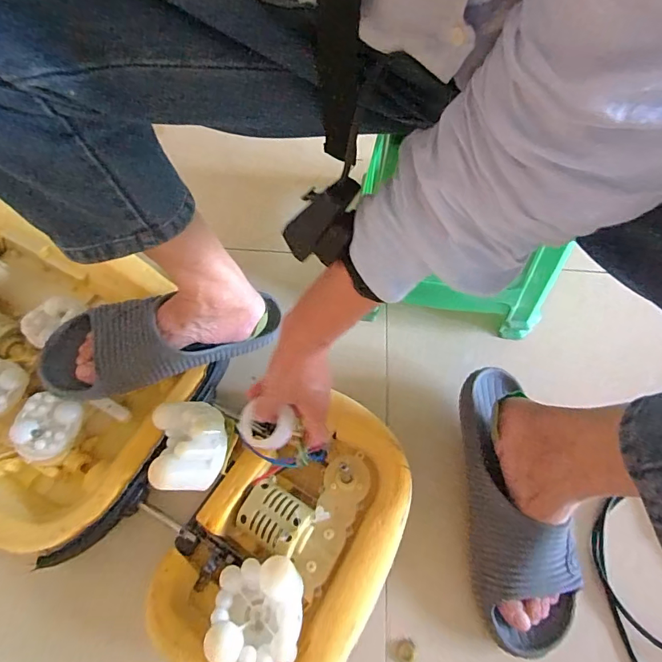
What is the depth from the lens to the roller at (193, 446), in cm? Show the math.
Opposite edges: (188, 401), (188, 492)
Real span across the line of sight ≈ 9.7 cm
Span in the image = 492 - 401 = 91 px
Focal length ≈ 440 px
Depth = focal length * real span / span in the image = 440 * 9.7 / 91 = 46.9 cm
